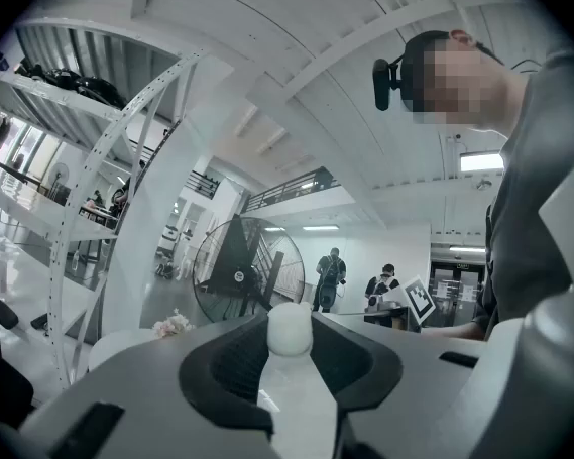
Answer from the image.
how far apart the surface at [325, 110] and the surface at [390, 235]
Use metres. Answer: ~2.59 meters
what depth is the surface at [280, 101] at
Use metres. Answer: ~1.24 meters
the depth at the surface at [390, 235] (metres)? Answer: ~2.75 meters
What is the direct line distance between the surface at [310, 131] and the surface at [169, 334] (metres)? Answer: ~1.98 meters
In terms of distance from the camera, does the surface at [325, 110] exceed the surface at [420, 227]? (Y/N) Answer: N
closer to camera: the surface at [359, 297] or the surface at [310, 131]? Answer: The surface at [310, 131]
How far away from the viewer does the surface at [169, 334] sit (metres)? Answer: ~0.42 meters
